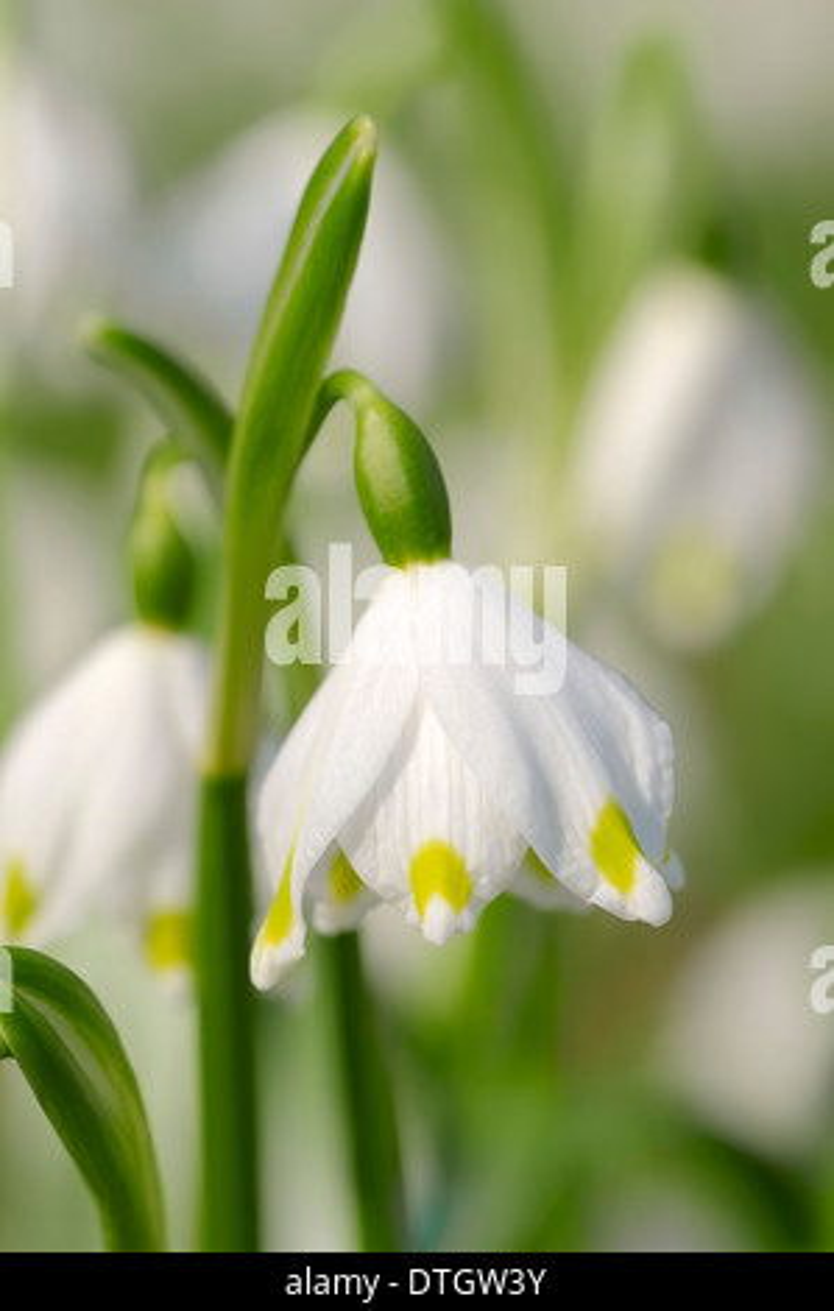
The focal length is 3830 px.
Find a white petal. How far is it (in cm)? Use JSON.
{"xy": [333, 768], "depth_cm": 16.6}
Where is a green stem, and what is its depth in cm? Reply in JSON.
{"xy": [241, 654], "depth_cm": 17.7}
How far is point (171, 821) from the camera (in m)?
0.20
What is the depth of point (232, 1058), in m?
0.18
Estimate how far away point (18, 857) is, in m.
0.19
